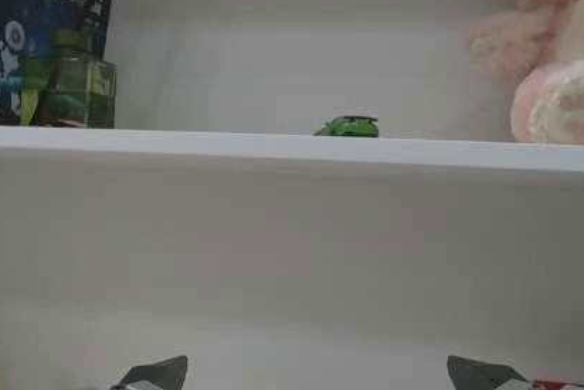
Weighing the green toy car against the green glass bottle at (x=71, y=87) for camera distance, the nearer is the green toy car.
